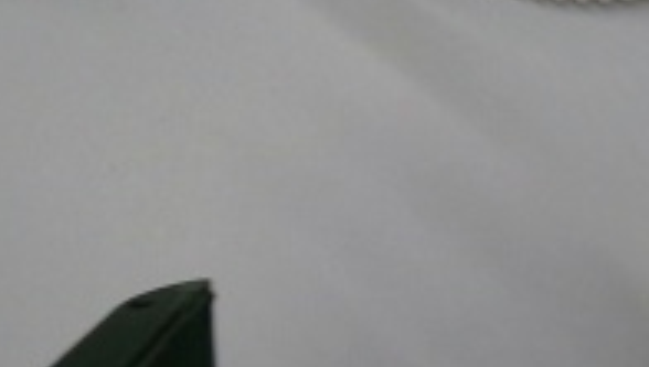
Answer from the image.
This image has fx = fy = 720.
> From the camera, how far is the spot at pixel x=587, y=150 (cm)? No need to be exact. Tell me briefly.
Roughly 19 centimeters from the viewpoint.
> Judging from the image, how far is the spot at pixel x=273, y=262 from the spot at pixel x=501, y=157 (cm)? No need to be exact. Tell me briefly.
Roughly 7 centimeters in a straight line.
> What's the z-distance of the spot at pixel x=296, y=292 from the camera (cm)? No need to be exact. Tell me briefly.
18 centimeters, roughly.
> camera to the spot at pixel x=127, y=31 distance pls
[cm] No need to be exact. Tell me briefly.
Close to 26 centimeters.
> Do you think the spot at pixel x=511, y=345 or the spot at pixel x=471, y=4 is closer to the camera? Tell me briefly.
Closer: the spot at pixel x=511, y=345
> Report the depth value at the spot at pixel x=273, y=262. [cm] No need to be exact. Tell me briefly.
Close to 19 centimeters.
